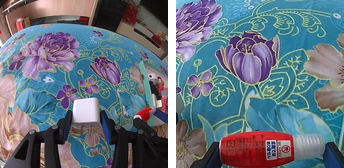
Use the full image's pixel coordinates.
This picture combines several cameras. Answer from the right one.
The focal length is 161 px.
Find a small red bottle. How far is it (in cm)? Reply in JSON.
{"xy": [257, 148], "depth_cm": 10.5}
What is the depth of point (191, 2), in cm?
30.6
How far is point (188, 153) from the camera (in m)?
0.158
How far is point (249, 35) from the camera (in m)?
0.231
